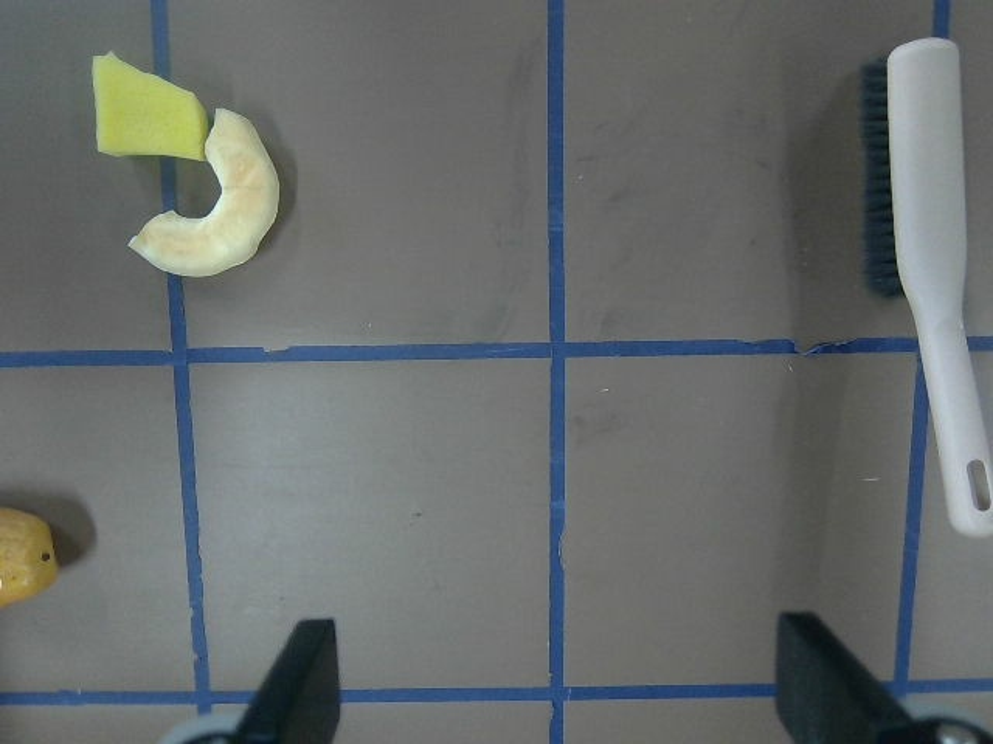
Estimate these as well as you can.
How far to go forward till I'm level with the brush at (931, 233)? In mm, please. 249 millimetres.
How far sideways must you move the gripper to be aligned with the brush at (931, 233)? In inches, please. Right: 9.0 inches.
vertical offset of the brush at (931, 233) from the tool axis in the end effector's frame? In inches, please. Up: 4.5 inches.
